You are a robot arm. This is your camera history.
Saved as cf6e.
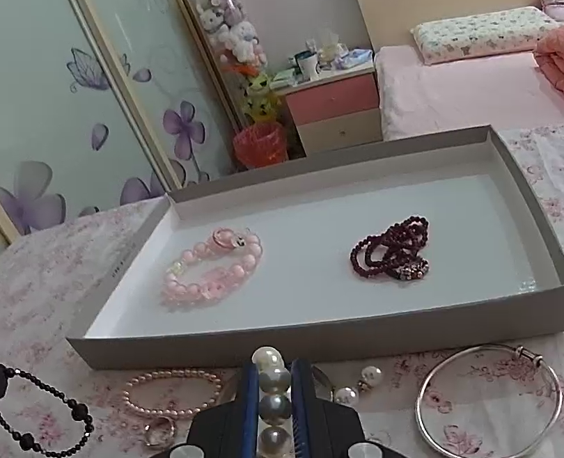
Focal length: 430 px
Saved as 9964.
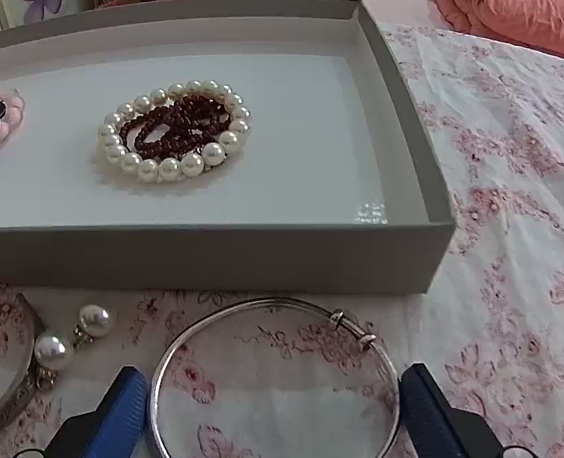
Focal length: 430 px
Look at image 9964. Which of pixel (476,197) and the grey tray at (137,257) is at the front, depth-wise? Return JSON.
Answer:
{"value": "grey tray at (137,257)"}
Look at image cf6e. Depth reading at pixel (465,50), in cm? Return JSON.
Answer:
{"value_cm": 155}
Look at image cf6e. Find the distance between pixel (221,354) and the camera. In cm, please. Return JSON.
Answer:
{"value_cm": 24}
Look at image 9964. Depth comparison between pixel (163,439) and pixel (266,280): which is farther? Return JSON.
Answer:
{"value": "pixel (266,280)"}
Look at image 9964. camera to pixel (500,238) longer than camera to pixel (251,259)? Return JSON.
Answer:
{"value": true}
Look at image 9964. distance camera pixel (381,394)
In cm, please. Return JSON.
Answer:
{"value_cm": 12}
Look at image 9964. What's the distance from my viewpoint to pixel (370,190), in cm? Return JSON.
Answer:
{"value_cm": 17}
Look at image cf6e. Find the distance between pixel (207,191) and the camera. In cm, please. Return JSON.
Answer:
{"value_cm": 43}
